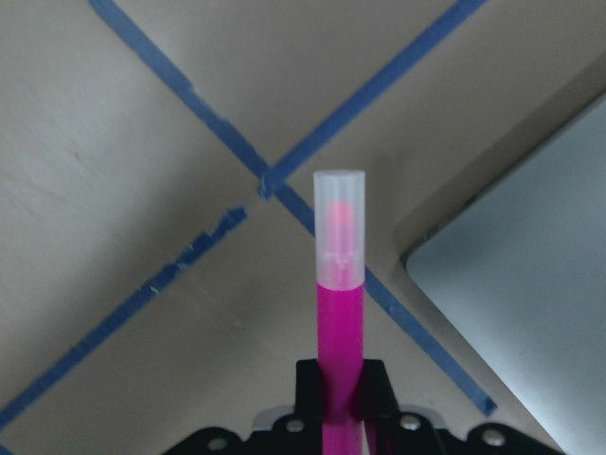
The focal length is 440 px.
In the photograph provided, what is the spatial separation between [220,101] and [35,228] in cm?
12.2

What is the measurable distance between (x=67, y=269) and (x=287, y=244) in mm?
123

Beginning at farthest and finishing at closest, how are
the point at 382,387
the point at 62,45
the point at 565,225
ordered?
the point at 565,225, the point at 62,45, the point at 382,387

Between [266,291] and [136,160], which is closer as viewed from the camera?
[136,160]

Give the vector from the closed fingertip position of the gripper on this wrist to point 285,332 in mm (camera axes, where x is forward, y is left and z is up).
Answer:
(100, 24, -4)

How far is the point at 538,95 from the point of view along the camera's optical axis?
23.3 cm

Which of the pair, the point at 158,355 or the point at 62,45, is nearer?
the point at 62,45

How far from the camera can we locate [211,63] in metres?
0.221

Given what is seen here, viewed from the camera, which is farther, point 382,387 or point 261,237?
point 261,237

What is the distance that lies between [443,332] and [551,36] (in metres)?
0.172

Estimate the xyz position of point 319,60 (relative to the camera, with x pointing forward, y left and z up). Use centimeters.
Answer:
(22.3, -0.7, 8.6)

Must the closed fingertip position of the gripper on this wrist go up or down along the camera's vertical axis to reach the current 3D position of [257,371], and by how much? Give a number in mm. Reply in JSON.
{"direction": "down", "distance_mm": 28}

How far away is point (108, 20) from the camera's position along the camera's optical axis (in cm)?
21.4

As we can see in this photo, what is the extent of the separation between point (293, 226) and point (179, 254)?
6.5cm

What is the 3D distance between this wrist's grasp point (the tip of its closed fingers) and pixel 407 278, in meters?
0.110

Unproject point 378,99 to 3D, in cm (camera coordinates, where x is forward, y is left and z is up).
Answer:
(22.9, -3.8, 6.8)

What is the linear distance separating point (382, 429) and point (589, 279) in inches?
7.84

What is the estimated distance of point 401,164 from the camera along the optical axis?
239 millimetres

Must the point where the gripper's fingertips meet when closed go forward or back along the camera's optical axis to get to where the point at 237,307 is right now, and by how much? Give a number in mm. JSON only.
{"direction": "forward", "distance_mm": 95}

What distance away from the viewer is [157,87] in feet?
0.730

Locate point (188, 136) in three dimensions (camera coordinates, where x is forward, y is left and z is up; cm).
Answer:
(22.9, 6.1, 4.9)

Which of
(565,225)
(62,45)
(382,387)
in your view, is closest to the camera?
(382,387)

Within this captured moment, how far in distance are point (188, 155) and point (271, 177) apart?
0.147ft

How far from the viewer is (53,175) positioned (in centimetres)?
23.1

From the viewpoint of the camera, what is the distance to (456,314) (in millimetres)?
254

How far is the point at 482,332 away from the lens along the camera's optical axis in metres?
0.257

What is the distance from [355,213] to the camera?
14.1 cm
